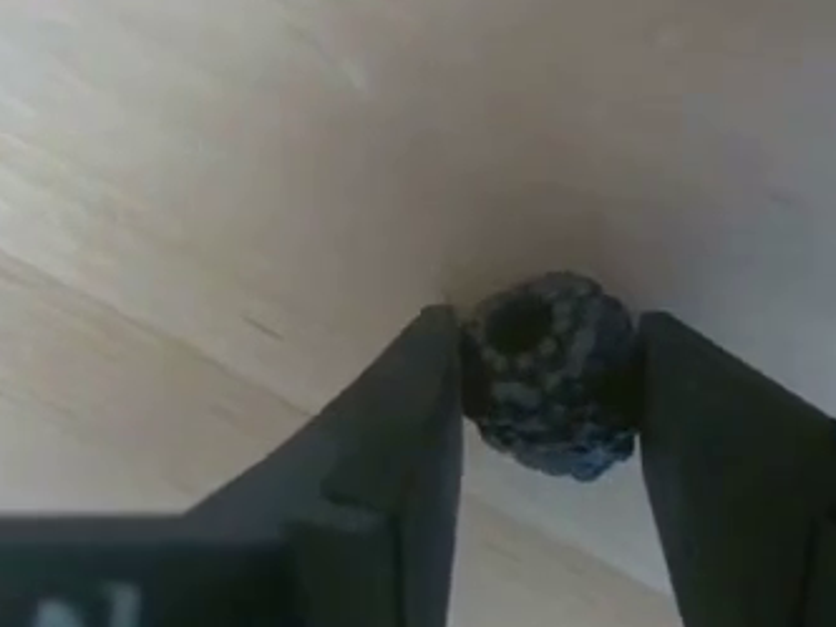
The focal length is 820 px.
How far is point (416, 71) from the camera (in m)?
0.105
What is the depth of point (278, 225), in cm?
10.7
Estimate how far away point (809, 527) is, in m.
0.061
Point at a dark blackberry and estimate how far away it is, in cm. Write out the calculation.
Position in the image: (550, 376)
Opposite edges: (550, 273), (550, 474)
Apparent size = 474 - 273 = 201 px
Real size: about 2.5 cm
Distance = focal length * real size / apparent size = 820 * 2.5 / 201 = 10.2 cm
